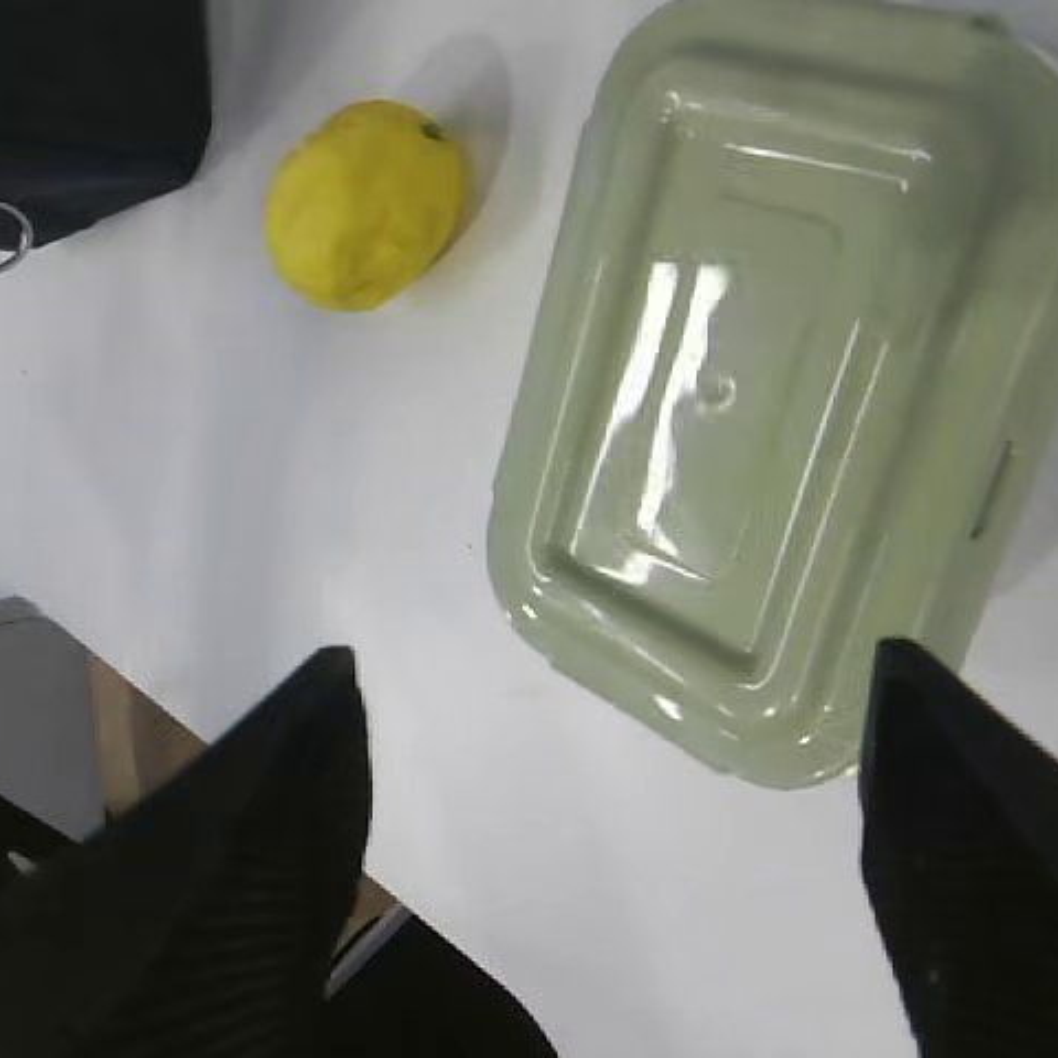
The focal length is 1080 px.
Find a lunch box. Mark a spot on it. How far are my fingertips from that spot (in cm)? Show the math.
Where the fingertips would meet: pixel (608, 716), depth ~ 12.1 cm
Lunch box: pixel (790, 395), depth ~ 20.4 cm
Ahead = object depth - fingertip depth = 20.4 - 12.1 = 8.3 cm
Right of the fingertips ~ 3.3 cm
Down from the fingertips ~ -4.3 cm
Distance = sqrt(ahead**2 + right**2 + down**2) = sqrt(8.3**2 + 3.3**2 + (-4.3)**2) = 9.9 cm
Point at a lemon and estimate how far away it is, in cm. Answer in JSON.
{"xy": [362, 203], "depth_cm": 29.3}
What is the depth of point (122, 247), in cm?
43.9
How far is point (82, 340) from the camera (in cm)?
46.3
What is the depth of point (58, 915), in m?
0.070
